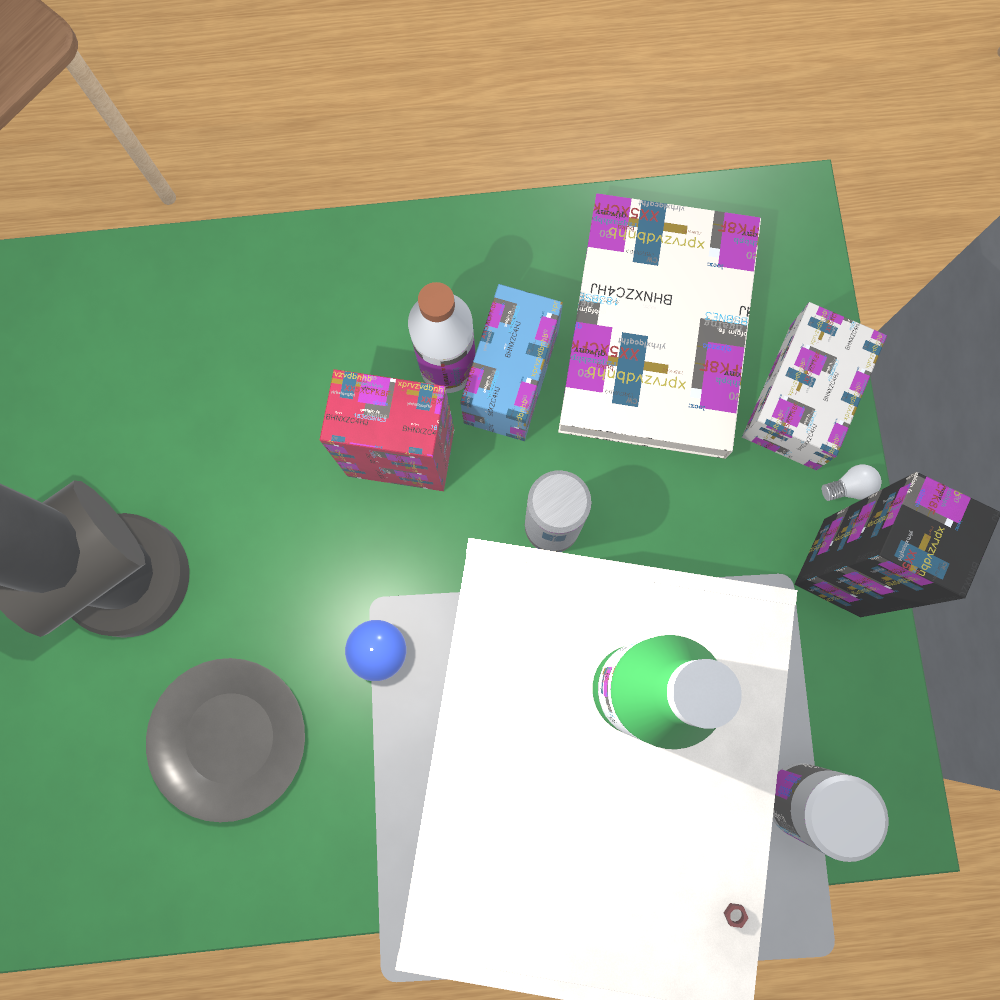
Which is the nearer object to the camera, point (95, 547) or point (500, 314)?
point (95, 547)

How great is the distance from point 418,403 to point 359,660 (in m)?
0.236

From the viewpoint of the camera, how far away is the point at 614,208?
0.953 metres

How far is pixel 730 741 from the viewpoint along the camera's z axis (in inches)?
25.18

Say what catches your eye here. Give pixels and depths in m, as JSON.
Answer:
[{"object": "can", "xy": [556, 510], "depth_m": 0.790}, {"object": "box", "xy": [814, 387], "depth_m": 0.884}]

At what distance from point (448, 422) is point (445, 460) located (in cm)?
4.3

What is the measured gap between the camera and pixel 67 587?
741 mm

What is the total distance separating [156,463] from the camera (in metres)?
0.938

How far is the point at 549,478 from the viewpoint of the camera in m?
0.796

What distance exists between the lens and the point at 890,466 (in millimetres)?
1592

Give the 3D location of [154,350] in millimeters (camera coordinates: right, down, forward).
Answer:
(-346, -150, 960)

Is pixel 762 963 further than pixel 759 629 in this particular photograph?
Yes

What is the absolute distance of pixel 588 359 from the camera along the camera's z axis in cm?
92.3

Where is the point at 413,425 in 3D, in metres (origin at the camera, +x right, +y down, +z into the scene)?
(-0.072, -0.062, 0.794)

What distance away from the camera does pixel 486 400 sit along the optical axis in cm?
86.8

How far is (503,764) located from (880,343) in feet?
1.773

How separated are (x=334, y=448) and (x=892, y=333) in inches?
42.38

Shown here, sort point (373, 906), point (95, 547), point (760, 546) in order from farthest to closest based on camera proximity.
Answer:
1. point (760, 546)
2. point (373, 906)
3. point (95, 547)
